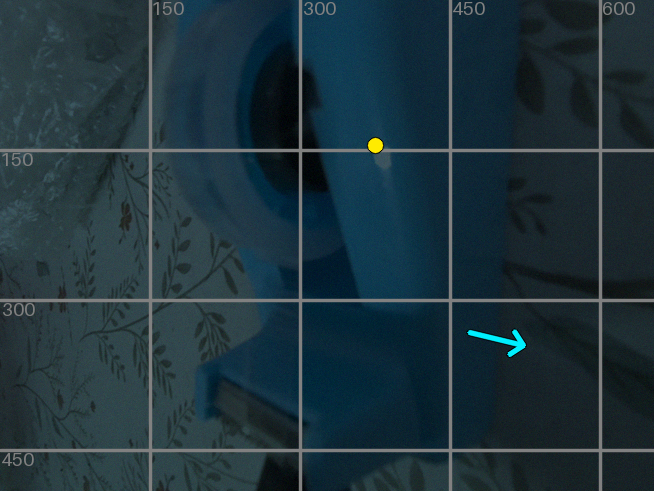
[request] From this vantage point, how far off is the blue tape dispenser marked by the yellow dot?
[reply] 0.064m.
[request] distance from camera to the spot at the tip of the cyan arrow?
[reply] 0.091m.
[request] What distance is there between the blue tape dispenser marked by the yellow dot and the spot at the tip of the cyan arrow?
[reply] 0.051m.
